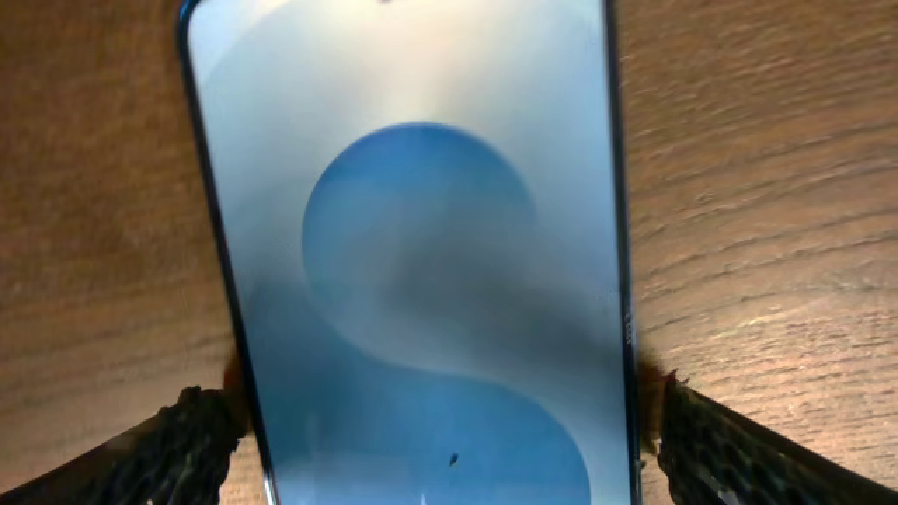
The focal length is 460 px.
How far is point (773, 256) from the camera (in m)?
0.094
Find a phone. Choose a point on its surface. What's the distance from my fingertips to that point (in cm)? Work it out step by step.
Where the fingertips would meet: pixel (445, 414), depth ~ 9.5 cm
Phone: pixel (407, 119), depth ~ 9.0 cm
Ahead = object depth - fingertip depth = 9.0 - 9.5 = -0.5 cm
Right of the fingertips ~ -0.7 cm
Down from the fingertips ~ -6.0 cm
Straight-line distance = sqrt(ahead**2 + right**2 + down**2) = sqrt((-0.5)**2 + (-0.7)**2 + (-6.0)**2) = 6.1 cm
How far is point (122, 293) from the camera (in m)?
0.096
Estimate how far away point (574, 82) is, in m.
0.088
